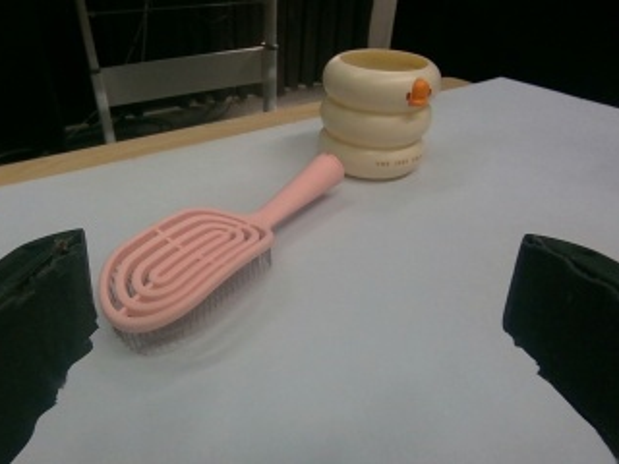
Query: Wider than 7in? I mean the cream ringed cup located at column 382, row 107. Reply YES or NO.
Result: NO
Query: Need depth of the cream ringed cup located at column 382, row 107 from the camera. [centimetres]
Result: about 35.0cm
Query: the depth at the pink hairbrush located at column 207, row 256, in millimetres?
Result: about 250mm
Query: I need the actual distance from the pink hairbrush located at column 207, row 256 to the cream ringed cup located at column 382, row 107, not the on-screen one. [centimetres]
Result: about 20.4cm
